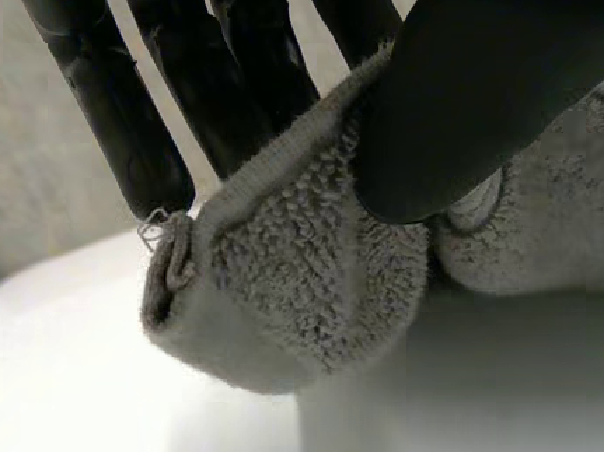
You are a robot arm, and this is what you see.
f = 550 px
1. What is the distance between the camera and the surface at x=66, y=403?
15.6 inches
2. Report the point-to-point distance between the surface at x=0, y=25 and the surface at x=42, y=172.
6.8 inches
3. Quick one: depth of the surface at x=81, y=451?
13.7 inches
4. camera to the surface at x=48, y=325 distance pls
20.8 inches
